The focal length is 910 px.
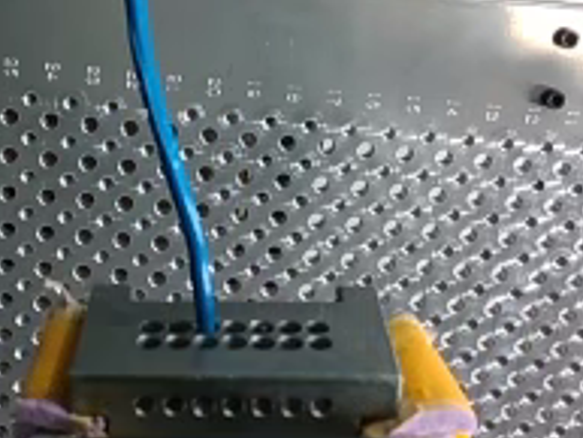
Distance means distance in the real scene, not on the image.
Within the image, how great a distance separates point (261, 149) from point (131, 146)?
66 mm

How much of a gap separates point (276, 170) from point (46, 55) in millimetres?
127

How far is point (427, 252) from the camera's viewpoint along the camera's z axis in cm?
48.3

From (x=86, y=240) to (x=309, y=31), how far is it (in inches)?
6.19

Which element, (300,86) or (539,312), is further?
(539,312)

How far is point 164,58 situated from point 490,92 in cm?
16.2

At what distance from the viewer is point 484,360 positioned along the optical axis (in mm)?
506

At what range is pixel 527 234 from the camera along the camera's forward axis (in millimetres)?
484

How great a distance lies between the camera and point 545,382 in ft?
1.684

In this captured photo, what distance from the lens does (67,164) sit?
0.453 meters

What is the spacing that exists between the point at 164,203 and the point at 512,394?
21.9cm

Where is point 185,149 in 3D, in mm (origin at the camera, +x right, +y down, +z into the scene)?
(-54, -35, 457)

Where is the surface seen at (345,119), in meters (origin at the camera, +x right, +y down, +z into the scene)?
(0.027, -0.050, 0.457)

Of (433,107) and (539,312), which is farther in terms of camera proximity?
(539,312)

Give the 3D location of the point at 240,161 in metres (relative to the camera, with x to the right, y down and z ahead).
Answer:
(-0.026, -0.029, 0.460)

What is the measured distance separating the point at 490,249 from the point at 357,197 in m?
0.076

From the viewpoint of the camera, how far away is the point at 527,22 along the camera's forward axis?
448 millimetres

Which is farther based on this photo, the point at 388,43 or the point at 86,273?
the point at 86,273

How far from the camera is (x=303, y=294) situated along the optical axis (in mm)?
488

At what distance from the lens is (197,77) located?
44.4 centimetres

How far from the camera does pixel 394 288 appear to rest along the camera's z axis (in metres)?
0.489
